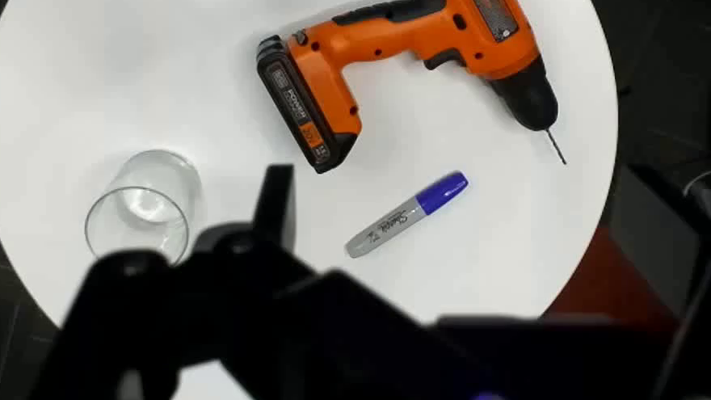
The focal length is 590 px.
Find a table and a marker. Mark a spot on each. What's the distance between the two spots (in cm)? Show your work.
Table: pixel (86, 37), depth ≈ 51.0 cm
Marker: pixel (405, 216), depth ≈ 56.7 cm
Difference across the image ≈ 32.5 cm
Depth difference = 56.7 - 51.0 = 5.7 cm
Total distance = √(difference across the image² + depth difference²) = √(32.5² + 5.7²) = 33.0 cm
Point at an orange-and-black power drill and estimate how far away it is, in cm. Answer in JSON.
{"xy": [401, 29], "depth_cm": 48.6}
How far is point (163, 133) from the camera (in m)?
0.541
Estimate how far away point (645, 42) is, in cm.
140.6
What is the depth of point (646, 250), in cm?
14.3
